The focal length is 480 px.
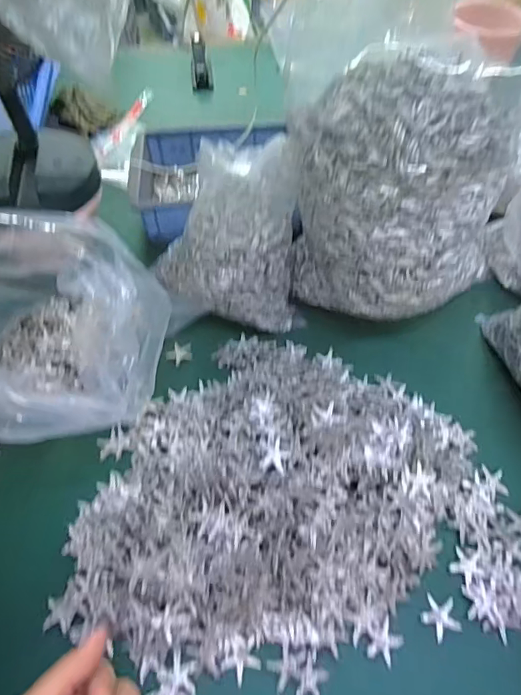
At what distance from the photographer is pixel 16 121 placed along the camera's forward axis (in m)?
0.551

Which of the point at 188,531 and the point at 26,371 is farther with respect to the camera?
the point at 26,371

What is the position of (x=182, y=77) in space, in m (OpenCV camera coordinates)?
(-0.148, -0.512, 0.872)

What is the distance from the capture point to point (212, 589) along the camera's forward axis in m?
0.379

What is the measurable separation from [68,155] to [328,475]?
45.4 cm

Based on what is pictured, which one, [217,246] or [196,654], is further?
[217,246]

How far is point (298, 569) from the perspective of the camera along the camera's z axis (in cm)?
38.0

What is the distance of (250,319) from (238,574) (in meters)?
0.246

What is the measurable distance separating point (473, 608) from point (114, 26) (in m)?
0.466

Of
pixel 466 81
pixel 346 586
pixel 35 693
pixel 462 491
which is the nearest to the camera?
pixel 35 693

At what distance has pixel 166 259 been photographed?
574mm

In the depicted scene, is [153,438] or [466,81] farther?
[153,438]

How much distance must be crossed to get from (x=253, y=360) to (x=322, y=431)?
0.125 meters

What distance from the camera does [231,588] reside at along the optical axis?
1.231 feet

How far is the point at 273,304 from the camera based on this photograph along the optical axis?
0.521 meters

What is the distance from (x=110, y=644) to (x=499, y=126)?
496 mm

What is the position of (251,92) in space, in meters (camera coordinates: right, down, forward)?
(-0.017, -0.479, 0.864)

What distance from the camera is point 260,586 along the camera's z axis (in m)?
0.384

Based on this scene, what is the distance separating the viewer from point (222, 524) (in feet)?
1.275

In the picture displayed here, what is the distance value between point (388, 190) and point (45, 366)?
1.202 feet

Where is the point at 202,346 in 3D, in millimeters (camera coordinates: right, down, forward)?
(-65, -3, 539)

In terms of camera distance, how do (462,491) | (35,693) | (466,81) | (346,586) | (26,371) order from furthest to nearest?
(26,371) > (462,491) > (346,586) > (466,81) > (35,693)

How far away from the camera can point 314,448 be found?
408 mm
